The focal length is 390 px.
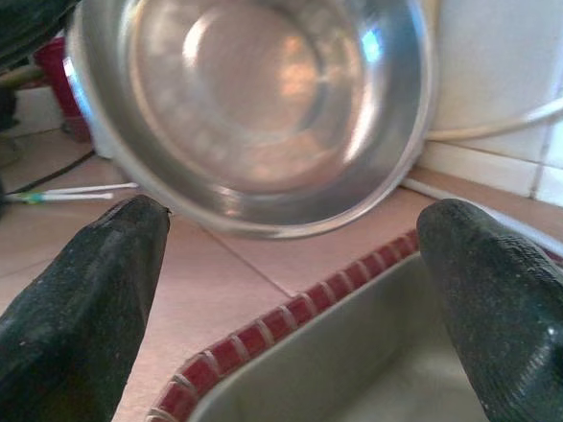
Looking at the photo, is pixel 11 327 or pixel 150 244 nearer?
pixel 11 327

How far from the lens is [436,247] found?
0.299 ft

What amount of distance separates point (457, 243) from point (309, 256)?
0.796ft

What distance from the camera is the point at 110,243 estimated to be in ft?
0.23

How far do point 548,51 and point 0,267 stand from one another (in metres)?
0.53

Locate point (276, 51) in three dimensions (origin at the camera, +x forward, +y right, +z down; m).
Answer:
(0.193, -0.003, -0.082)

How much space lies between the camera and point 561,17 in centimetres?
32.2

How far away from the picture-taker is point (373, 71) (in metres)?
0.20

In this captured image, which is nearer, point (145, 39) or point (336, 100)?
point (145, 39)

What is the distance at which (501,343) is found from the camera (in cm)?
6.8

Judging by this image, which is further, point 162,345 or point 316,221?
point 162,345

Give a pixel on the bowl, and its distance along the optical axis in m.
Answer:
[254,89], 0.191 m

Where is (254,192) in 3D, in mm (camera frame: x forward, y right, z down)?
(188, -14, -9)

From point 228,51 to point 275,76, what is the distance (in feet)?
0.09

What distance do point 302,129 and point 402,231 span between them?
0.19 metres

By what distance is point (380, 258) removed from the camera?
32.1cm

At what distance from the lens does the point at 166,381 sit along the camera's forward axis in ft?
0.73

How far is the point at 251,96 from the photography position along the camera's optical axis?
0.19 metres
